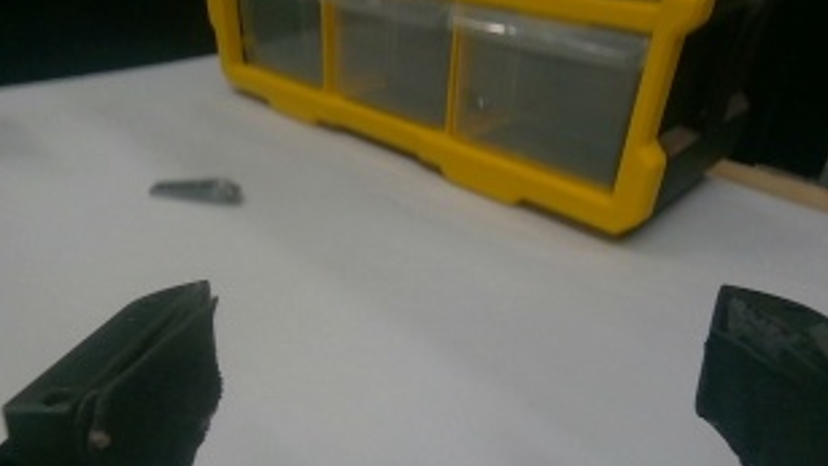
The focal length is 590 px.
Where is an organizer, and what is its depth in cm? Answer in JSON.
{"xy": [497, 63], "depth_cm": 33.6}
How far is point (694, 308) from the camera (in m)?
0.274
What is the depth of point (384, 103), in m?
0.416
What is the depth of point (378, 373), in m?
0.232
